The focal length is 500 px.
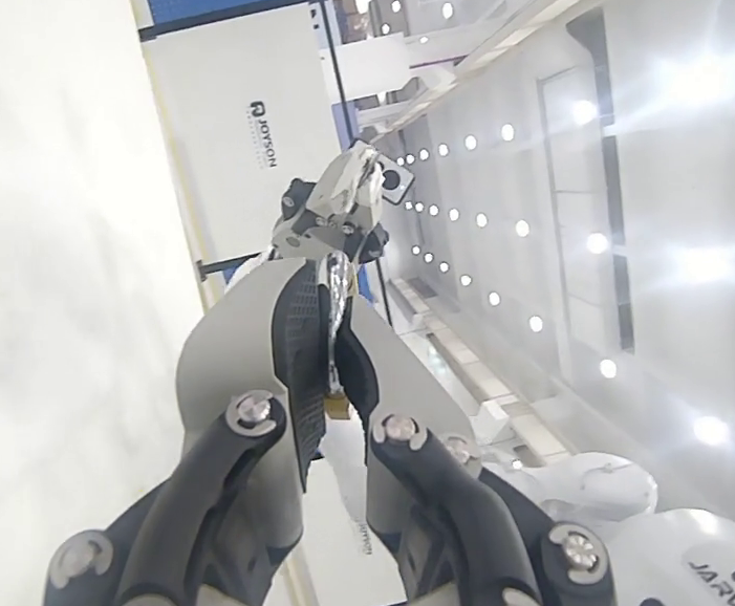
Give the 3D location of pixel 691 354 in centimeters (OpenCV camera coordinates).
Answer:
(351.7, 56.3, 547.5)

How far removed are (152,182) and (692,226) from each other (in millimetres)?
5776

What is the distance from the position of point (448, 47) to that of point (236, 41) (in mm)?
6453

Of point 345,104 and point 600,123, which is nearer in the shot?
point 345,104

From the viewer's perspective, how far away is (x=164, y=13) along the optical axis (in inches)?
110.95

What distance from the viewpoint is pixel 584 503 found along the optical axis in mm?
605

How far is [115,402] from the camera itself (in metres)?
0.434

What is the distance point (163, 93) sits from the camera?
2.942 metres

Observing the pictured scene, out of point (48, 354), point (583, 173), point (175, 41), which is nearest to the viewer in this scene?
point (48, 354)

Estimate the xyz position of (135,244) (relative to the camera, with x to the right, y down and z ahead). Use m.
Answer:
(-0.265, -0.067, 0.561)

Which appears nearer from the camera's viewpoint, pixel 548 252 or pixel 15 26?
pixel 15 26

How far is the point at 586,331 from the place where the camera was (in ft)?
23.485

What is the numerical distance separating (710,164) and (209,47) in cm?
464.9

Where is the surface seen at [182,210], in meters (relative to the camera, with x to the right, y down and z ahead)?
(-1.175, -0.592, 3.147)

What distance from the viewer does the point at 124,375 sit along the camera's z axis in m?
0.461

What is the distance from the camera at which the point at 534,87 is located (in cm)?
706.4

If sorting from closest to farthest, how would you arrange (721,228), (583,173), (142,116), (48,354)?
(48,354) → (142,116) → (721,228) → (583,173)

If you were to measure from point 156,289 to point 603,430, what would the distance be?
297.30 inches

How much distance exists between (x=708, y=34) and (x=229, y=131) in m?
4.481

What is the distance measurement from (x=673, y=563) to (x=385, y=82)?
29.750 feet

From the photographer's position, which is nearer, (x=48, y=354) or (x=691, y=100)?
(x=48, y=354)

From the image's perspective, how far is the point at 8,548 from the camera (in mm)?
262

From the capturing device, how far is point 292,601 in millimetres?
3800
